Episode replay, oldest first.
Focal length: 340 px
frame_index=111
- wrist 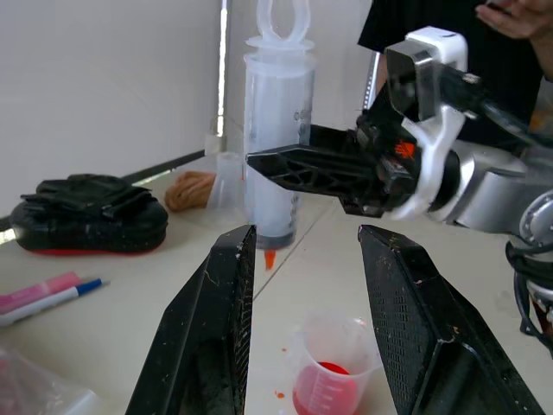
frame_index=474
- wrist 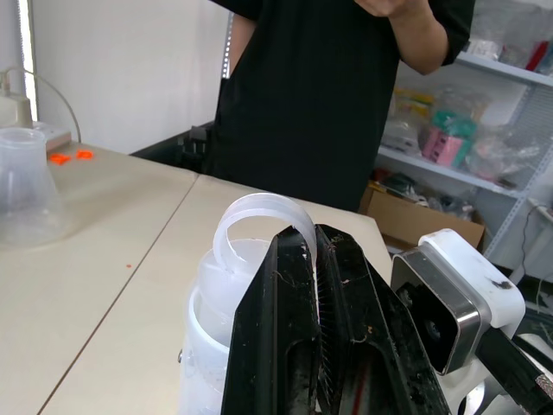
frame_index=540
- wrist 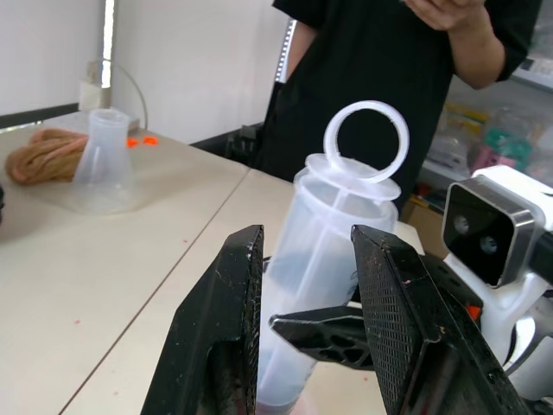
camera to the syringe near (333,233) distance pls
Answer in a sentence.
It's 13.3 centimeters away.
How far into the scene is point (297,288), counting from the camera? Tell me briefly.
Roughly 14.4 centimeters from the viewpoint.
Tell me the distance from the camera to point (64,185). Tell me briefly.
Close to 48.9 centimeters.
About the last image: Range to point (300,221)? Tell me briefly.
Around 13.8 centimeters.
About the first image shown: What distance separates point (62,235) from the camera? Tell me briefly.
48.5 centimeters.
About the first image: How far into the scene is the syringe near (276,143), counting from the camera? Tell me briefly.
Maybe 20.6 centimeters.
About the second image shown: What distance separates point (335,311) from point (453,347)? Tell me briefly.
Looks like 8.4 centimeters.
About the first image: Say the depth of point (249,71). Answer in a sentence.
I'd say 19.4 centimeters.
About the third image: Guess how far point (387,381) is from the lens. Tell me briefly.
7.3 centimeters, roughly.
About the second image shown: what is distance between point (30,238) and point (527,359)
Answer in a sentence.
They're about 48.6 centimeters apart.
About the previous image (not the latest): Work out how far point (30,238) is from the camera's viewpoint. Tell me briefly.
41.1 centimeters, roughly.
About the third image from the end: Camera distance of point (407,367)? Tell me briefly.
Around 6.9 centimeters.
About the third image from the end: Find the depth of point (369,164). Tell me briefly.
Approximately 20.7 centimeters.
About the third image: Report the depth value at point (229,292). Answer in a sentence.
Point (229,292) sits about 6.7 centimeters away.
